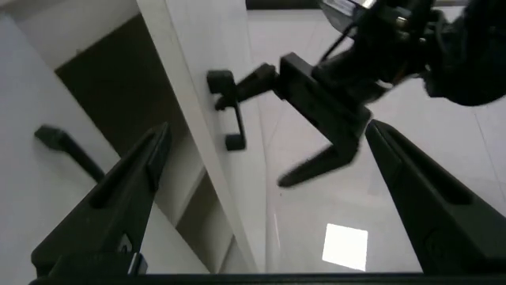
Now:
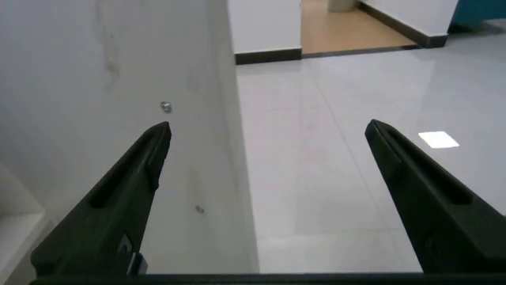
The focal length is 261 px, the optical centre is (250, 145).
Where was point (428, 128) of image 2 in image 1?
out of view
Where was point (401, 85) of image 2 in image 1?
out of view
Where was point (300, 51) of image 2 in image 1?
out of view
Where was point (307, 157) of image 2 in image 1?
[428, 107]
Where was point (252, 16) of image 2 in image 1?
out of view
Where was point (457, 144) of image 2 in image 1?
out of view
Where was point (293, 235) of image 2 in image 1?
hidden
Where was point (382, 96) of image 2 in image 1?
out of view
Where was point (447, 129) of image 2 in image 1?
out of view
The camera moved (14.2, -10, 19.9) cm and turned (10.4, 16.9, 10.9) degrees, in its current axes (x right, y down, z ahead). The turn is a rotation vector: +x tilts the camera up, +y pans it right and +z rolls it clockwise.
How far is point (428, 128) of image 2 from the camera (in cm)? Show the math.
Match in image 1: out of view, so can't triangulate
Depth by eye ≈ 114.9 cm
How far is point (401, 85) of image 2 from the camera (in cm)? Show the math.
Match in image 1: out of view, so can't triangulate
Depth by eye ≈ 146.3 cm
